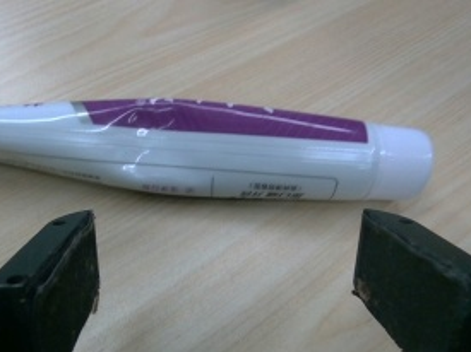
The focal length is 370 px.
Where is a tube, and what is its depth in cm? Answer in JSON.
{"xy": [172, 147], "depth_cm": 13.6}
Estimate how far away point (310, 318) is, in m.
0.127
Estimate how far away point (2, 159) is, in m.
0.144
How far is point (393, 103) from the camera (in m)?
0.180
